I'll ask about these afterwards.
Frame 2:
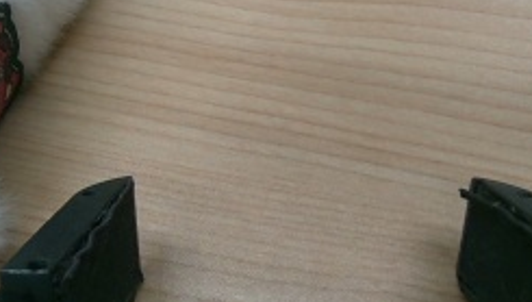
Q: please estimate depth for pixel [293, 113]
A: 5.1 inches
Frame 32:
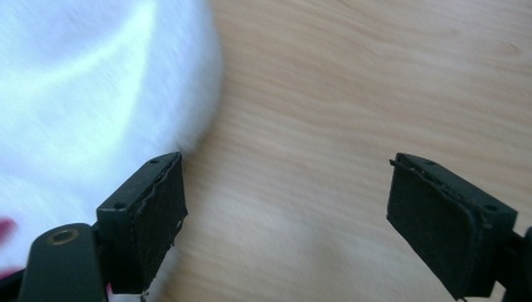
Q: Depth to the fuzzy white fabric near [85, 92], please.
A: 6.5 inches
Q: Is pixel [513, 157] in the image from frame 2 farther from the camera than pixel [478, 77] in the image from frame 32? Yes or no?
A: no
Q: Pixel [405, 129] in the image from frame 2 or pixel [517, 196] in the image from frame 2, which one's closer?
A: pixel [517, 196] in the image from frame 2
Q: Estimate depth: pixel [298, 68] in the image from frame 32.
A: 7.3 inches
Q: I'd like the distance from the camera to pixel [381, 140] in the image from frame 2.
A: 4.9 inches
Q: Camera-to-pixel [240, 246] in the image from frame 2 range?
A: 4.3 inches
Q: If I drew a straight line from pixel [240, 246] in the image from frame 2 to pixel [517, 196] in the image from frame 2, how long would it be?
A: 2.3 inches
